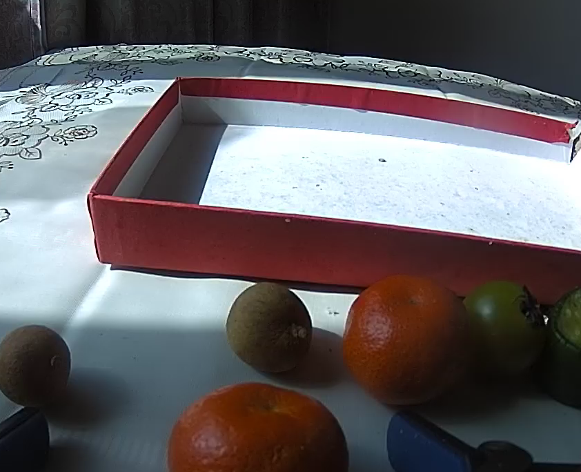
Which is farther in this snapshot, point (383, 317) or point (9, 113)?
point (9, 113)

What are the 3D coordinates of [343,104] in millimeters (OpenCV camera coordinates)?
(40, -96, 366)

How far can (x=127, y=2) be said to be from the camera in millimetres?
690

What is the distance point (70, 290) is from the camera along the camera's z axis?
0.664ft

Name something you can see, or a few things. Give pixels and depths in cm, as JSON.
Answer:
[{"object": "empty red box", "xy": [371, 254], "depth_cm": 20.5}]

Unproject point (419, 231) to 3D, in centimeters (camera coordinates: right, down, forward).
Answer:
(5.1, -0.2, 19.7)

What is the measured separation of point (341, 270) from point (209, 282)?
0.183 ft

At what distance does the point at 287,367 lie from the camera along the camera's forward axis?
16.9 cm

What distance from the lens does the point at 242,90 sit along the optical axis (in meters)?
0.36

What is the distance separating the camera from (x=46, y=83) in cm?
46.6

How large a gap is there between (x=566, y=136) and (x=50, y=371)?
397 mm

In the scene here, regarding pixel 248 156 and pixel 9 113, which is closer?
pixel 248 156

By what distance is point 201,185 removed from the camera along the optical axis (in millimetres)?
284

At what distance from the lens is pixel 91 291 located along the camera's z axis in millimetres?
203

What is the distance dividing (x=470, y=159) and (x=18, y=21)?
24.78 inches

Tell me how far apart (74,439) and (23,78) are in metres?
0.48

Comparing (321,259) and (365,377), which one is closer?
(365,377)

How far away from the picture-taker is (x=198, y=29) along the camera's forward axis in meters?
0.88
